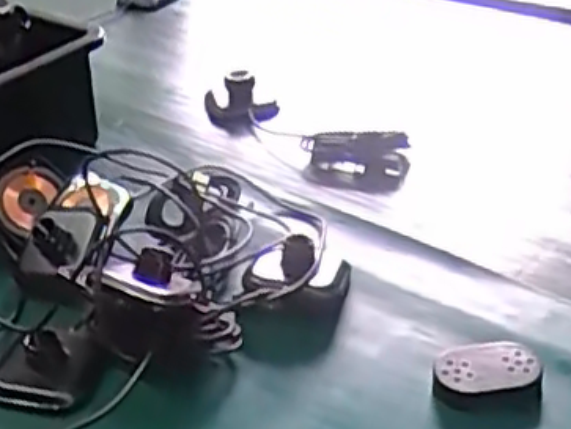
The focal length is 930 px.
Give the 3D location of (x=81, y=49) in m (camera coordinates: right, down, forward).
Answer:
(-0.152, -0.123, 0.686)

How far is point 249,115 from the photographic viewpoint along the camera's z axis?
783 millimetres

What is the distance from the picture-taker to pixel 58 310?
571 mm

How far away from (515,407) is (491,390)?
1.4cm

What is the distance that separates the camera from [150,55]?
3.063 feet

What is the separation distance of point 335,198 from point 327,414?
0.629 feet

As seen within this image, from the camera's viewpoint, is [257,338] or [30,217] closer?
[257,338]

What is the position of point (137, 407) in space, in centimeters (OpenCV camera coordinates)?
(-7.9, 10.4, 50.0)

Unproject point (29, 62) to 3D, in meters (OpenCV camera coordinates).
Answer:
(-0.183, -0.109, 0.657)

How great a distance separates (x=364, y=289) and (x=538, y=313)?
10.3 centimetres

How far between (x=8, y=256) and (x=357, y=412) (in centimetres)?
25.9

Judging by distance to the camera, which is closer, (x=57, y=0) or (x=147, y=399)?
(x=147, y=399)

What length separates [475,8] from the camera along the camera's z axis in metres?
0.958

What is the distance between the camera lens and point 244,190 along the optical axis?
65.0 cm

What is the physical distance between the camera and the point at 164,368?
50.6 centimetres

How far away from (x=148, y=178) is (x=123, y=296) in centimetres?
14.2

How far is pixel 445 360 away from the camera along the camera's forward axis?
49.4cm

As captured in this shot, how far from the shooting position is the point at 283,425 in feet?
1.599

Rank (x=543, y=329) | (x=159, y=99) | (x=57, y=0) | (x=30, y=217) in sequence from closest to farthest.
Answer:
(x=543, y=329) < (x=30, y=217) < (x=159, y=99) < (x=57, y=0)

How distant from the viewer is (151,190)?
0.618m

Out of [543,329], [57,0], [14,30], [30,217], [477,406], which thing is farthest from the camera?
[57,0]

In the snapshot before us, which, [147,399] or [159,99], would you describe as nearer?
[147,399]

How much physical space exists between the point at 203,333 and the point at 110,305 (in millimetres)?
54
